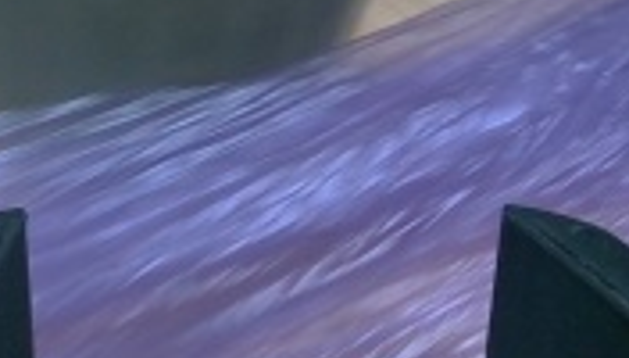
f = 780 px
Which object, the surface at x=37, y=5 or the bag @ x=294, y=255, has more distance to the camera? the bag @ x=294, y=255
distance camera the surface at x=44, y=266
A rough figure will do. 17 cm
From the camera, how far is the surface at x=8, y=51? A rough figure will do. 15 cm
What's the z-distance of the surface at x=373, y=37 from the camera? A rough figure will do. 24 cm
